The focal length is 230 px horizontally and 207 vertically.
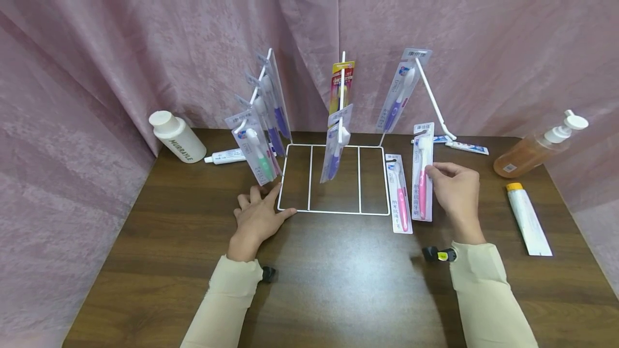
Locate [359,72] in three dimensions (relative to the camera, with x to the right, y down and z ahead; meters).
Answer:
(0.095, -0.225, 0.474)

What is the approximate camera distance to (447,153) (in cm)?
61.1

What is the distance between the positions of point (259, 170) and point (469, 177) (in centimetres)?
37.1

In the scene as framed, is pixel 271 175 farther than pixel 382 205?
No

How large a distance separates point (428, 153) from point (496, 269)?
0.25 m

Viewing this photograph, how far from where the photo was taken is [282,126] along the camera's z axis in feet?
1.67

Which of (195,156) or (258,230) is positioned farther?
(195,156)

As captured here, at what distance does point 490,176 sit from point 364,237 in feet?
1.18

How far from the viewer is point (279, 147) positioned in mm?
483

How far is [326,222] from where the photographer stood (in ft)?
1.71

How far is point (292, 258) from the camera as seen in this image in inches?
19.12

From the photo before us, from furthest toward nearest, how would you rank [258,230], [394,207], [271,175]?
[394,207]
[271,175]
[258,230]

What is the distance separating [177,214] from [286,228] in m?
0.26

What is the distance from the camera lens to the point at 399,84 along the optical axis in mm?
415

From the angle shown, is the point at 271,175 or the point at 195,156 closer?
the point at 271,175

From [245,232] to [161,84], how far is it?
0.40 m

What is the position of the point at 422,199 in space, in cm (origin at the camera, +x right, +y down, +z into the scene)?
(22.5, 6.1, 47.4)

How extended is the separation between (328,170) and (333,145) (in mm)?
84

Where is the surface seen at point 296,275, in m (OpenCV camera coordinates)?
(-0.033, 0.228, 0.465)

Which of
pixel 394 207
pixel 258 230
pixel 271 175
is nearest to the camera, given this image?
pixel 258 230

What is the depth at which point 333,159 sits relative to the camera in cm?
40.8

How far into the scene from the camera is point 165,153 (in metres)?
0.63

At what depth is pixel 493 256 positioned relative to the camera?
342mm
